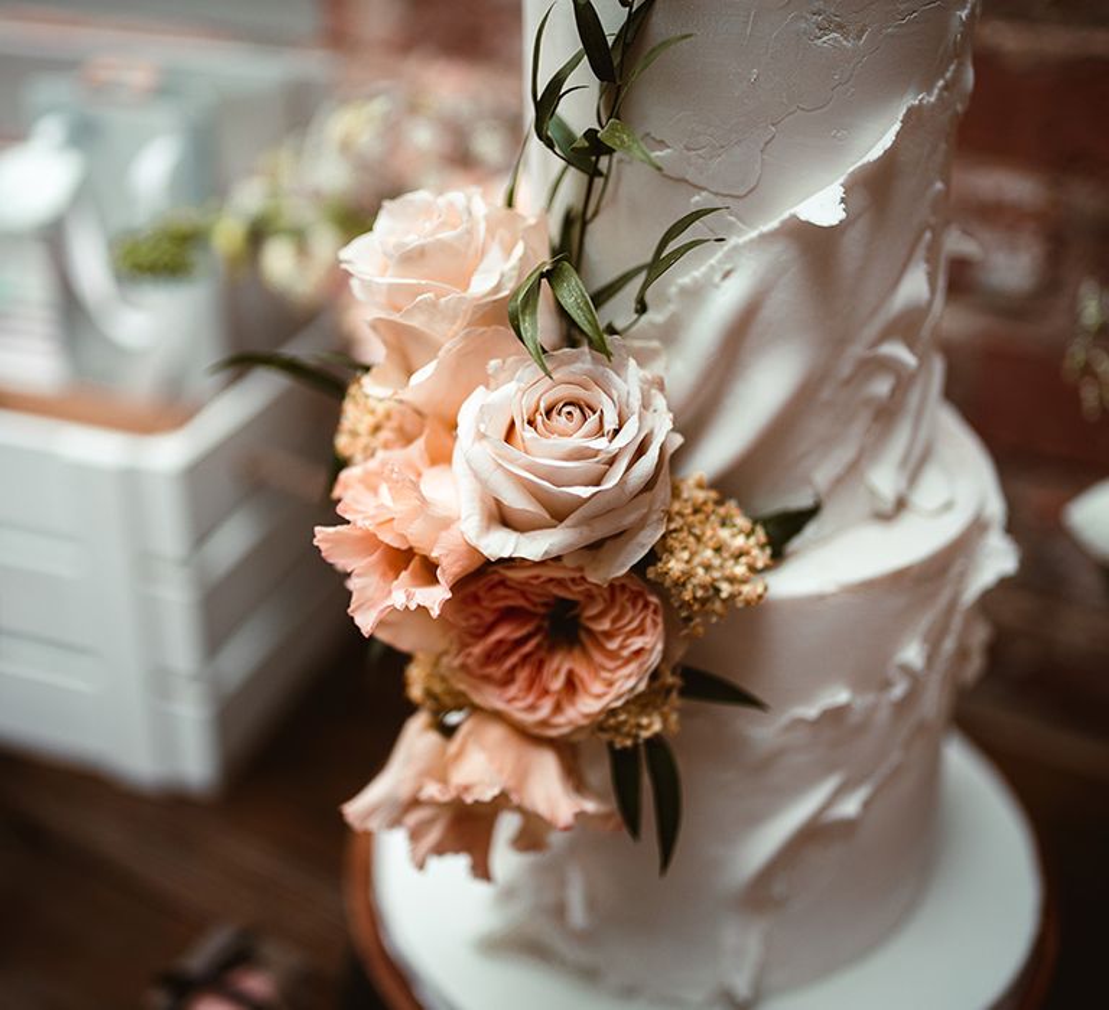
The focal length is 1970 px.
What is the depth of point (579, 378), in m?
0.512
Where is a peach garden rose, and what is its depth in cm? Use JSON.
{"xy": [566, 462], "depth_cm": 49.8}
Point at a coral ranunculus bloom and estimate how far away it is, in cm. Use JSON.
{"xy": [550, 642], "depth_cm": 54.9}
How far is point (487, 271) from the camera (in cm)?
52.2
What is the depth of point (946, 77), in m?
0.537
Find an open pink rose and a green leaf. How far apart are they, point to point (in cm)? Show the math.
Open pink rose: pixel (472, 789), depth ≈ 54.6 cm
Green leaf: pixel (664, 797), depth ≈ 56.7 cm
Offset in the image plane ≈ 5.5 cm
Depth offset = 56.7 - 54.6 = 2.1 cm
Total distance = √(offset in the image plane² + depth offset²) = √(5.5² + 2.1²) = 5.9 cm
